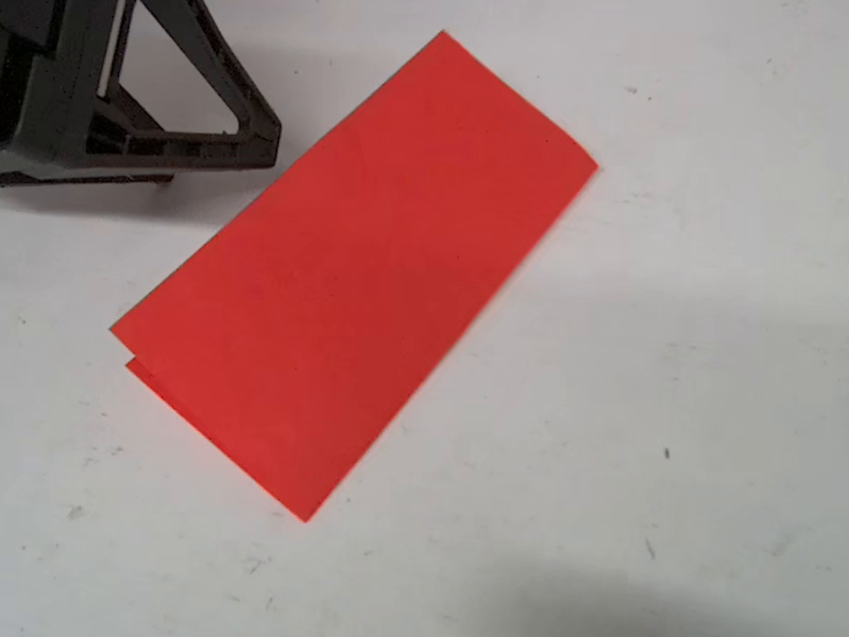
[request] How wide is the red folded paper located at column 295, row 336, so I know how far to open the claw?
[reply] 7.3 cm.
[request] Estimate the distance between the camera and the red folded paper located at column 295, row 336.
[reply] 20.5 cm.
